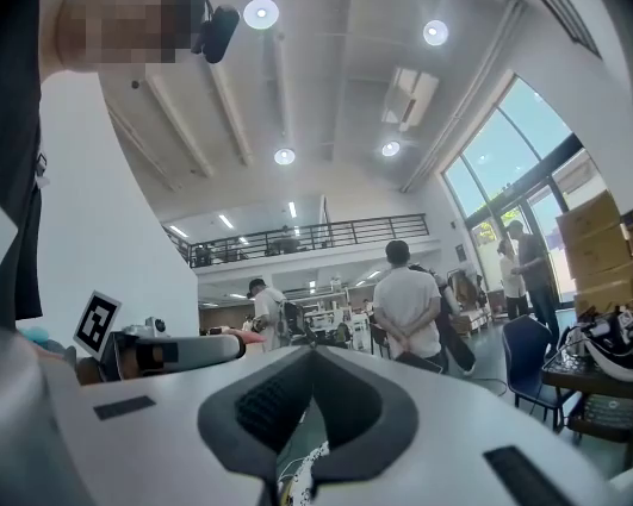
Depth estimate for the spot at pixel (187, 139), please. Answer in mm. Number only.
3778
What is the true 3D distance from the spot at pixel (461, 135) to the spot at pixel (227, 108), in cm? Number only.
570.7
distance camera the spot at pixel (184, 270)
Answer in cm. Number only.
248.1
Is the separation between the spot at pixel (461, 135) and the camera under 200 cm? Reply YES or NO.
NO
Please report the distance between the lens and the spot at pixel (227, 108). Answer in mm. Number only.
3479
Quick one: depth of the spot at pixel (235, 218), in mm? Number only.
6614
